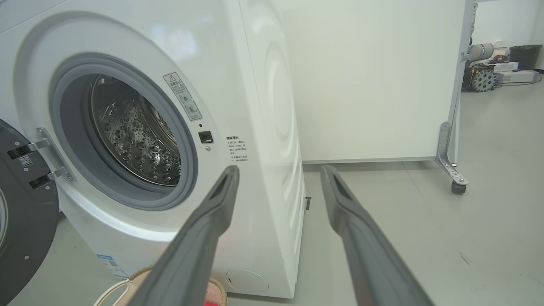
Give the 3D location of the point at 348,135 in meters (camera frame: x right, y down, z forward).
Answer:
(0.336, -0.137, 0.873)

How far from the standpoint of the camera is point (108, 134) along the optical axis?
0.536 metres

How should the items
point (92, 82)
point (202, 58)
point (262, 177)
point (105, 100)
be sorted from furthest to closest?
point (105, 100) > point (92, 82) > point (262, 177) > point (202, 58)

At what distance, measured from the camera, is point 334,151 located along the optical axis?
3.016 feet

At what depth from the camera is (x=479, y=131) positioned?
1.103 metres

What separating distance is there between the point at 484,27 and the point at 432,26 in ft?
7.068

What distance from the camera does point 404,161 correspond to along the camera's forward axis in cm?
96.6

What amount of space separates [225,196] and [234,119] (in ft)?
0.756

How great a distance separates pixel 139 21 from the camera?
0.879 ft

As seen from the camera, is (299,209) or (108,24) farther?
(299,209)

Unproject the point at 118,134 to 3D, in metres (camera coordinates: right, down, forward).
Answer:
(-0.450, -0.100, 0.615)

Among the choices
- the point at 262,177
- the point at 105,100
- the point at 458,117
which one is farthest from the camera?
the point at 458,117

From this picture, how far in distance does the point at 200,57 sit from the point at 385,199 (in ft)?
2.565

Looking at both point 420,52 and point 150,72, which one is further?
point 420,52

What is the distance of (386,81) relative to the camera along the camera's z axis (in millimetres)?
744

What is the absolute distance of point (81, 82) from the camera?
0.375 meters

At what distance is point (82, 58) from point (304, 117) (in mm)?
716

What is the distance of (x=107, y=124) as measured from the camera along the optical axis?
0.547 m

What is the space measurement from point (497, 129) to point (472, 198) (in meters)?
0.764

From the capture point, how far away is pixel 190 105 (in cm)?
32.2

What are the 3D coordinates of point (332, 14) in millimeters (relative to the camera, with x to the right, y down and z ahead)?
(213, -516, 681)

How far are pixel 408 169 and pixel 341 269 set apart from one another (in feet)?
2.009
